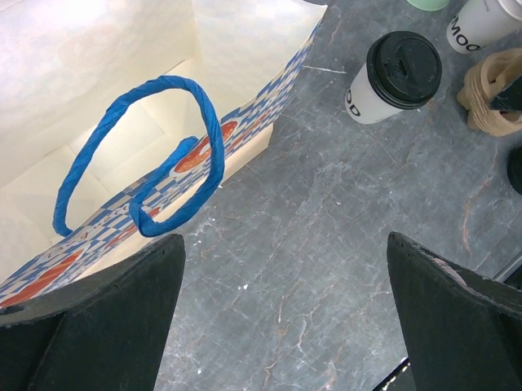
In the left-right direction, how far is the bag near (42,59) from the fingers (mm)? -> left 174
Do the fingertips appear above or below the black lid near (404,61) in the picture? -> below
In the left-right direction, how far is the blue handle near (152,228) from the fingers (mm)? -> left 47
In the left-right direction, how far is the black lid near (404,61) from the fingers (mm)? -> right 130
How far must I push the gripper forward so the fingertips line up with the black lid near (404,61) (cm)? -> 27.6
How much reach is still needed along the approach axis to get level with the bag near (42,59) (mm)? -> 155
